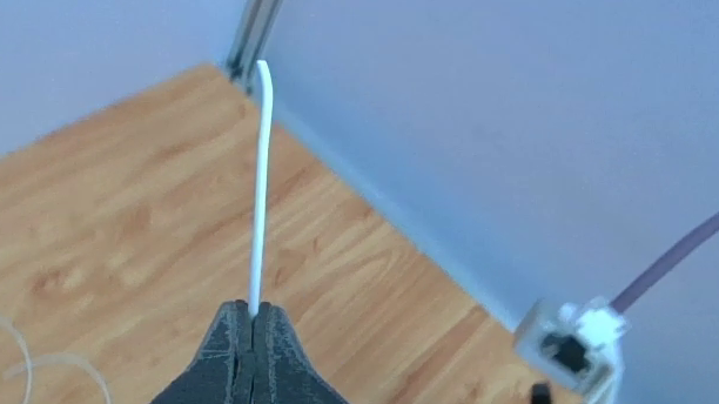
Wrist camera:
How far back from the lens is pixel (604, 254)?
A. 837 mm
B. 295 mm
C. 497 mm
A
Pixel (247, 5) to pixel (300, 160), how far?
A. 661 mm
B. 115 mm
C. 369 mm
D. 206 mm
D
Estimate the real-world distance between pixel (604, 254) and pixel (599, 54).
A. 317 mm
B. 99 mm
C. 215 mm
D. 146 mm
C
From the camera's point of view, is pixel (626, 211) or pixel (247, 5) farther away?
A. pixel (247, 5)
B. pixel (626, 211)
A
